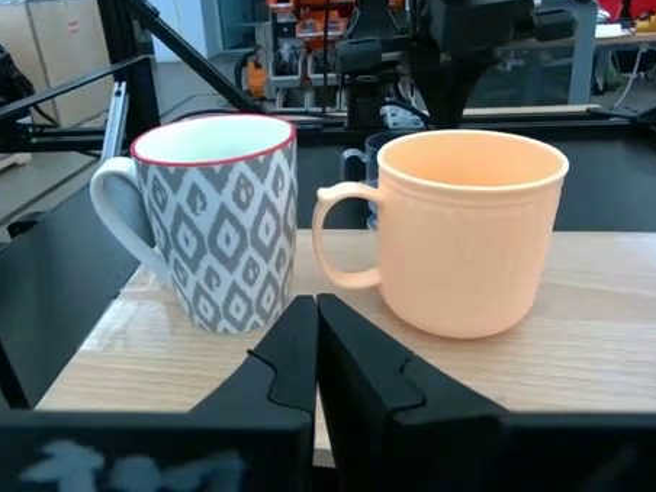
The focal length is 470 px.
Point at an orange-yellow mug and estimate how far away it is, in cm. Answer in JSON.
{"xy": [466, 193], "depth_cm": 19.4}
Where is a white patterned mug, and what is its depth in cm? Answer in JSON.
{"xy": [212, 166], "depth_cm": 20.6}
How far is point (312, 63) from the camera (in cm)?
224.2
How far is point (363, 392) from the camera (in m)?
0.068
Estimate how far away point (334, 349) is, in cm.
8.1
